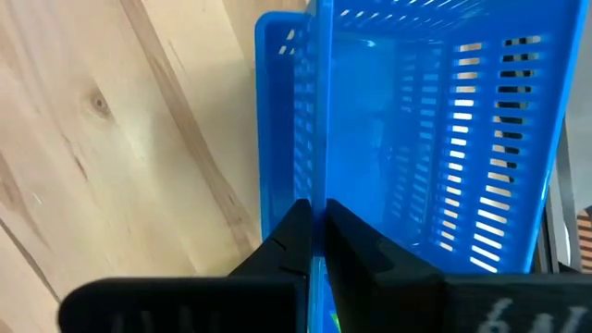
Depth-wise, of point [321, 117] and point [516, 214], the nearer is point [321, 117].
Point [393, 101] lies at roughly 20 cm from the camera.
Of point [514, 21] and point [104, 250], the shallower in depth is point [514, 21].
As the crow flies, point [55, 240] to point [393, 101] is 24 cm.
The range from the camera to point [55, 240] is 20 cm.
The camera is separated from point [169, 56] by 19 cm.
